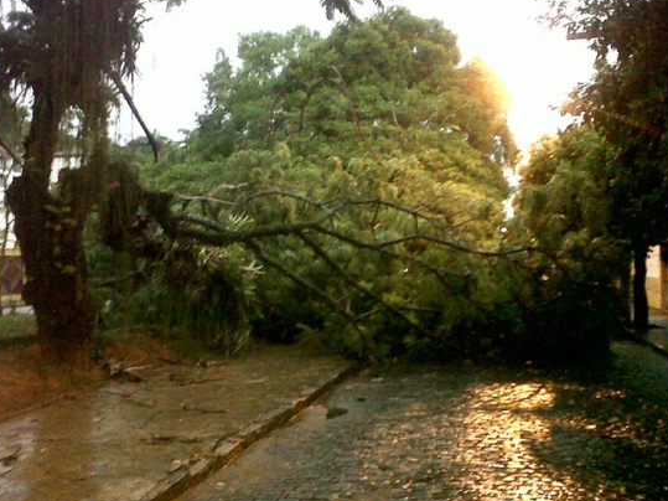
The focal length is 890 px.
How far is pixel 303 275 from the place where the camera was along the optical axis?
1721 cm

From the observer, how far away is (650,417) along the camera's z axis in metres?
10.8

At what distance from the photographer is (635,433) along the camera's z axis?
9664 millimetres

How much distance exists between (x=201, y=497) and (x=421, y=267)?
30.6ft

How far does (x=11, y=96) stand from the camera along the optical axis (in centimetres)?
1228

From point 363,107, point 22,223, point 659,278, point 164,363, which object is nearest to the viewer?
point 22,223

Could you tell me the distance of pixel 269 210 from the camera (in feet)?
57.9

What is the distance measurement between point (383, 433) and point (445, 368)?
6.17 meters

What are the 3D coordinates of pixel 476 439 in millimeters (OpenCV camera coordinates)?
(1510, 2002, 9395)

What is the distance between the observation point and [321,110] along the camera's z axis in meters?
26.4

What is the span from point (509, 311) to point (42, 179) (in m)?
8.46

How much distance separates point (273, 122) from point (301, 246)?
7978 millimetres

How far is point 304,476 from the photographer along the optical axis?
26.0 feet

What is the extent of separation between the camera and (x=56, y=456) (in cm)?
829

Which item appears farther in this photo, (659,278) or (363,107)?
(659,278)

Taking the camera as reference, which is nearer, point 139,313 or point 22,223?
point 22,223

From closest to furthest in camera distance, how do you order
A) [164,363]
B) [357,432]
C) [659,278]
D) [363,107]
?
[357,432], [164,363], [363,107], [659,278]

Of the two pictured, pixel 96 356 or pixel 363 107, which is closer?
pixel 96 356

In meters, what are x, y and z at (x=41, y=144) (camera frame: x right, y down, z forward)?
(-3.98, -1.44, 12.19)

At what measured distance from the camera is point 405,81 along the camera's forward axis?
29072 mm

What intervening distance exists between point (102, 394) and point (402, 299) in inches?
250

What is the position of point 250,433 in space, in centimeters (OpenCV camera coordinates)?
(-89, 196, 955)

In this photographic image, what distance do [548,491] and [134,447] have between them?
13.3 feet
